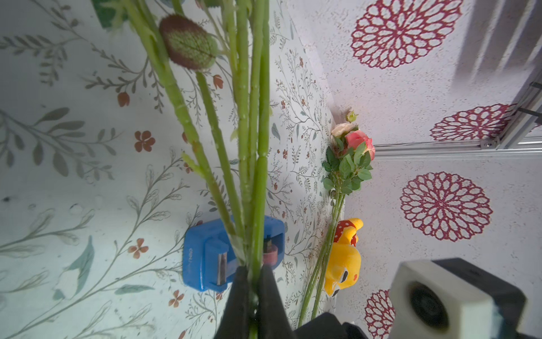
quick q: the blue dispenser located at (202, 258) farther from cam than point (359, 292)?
No.
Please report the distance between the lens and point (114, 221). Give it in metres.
About 0.129 m.
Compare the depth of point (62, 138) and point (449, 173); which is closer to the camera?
Point (62, 138).
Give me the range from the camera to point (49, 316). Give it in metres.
About 0.105 m.
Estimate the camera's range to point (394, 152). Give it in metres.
About 0.711 m.
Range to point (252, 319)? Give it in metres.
About 0.065 m.
